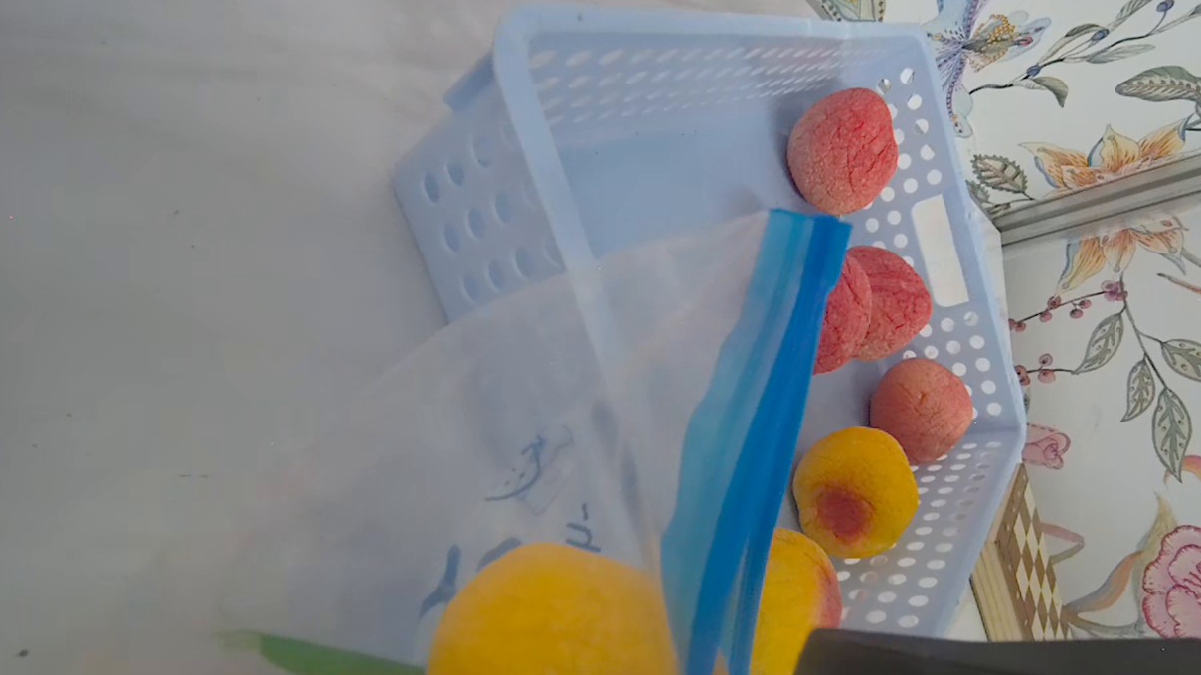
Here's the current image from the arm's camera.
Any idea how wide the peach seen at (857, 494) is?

Roughly 6.0 cm.

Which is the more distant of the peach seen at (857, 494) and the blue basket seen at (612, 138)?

The peach is farther.

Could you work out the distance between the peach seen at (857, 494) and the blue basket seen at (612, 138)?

I get 19.2 cm.

